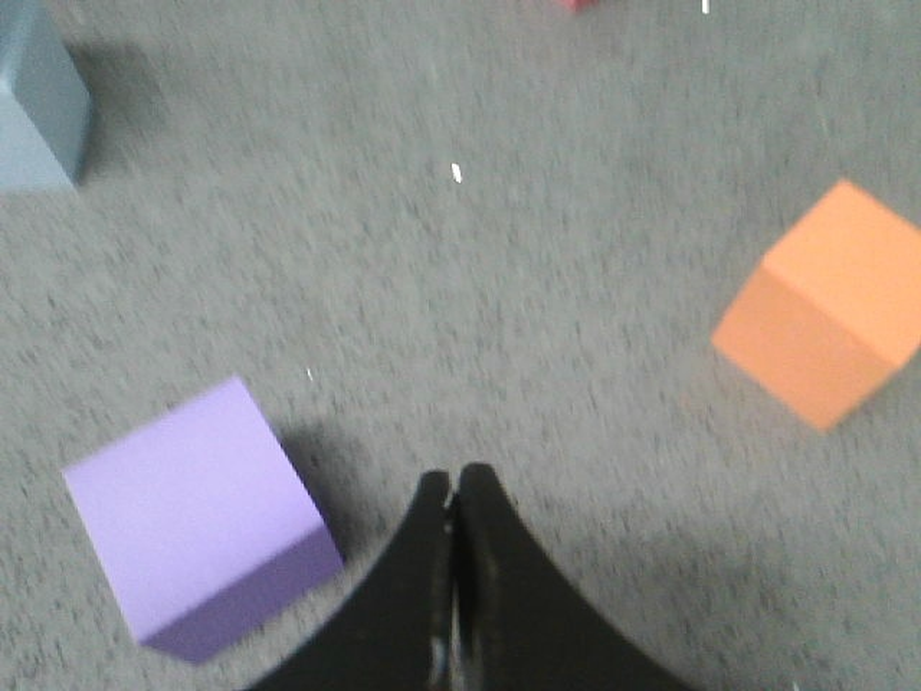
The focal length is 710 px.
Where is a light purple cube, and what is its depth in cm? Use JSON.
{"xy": [194, 511], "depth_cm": 22.1}
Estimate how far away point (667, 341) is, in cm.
32.5
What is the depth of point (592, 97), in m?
0.40
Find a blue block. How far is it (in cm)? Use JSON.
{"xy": [35, 102], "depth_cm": 32.4}
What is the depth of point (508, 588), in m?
0.08
